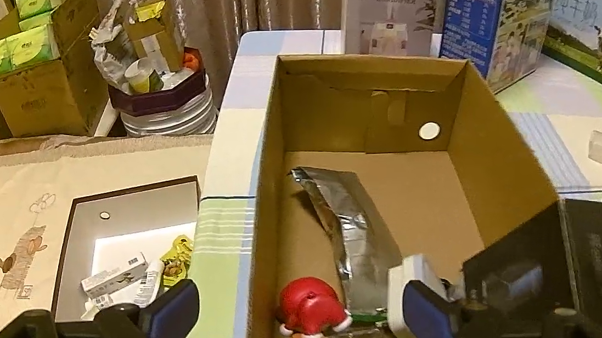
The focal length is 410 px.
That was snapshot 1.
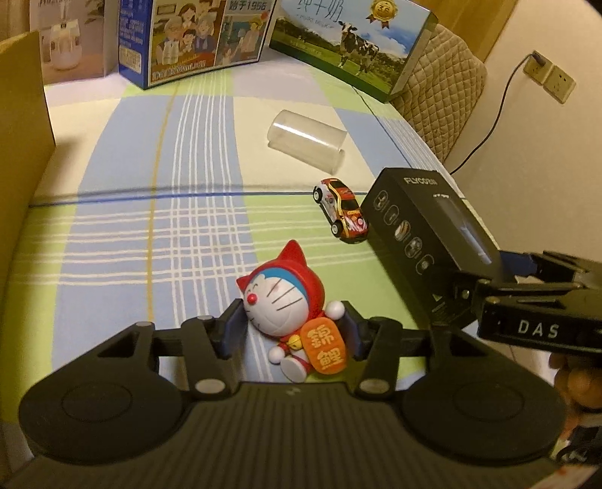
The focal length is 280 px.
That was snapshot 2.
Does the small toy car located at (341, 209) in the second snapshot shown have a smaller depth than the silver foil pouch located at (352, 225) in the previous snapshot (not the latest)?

Yes

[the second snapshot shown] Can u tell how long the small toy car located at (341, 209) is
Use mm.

64

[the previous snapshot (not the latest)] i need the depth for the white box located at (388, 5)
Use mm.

530

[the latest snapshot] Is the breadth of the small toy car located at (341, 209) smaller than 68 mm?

Yes

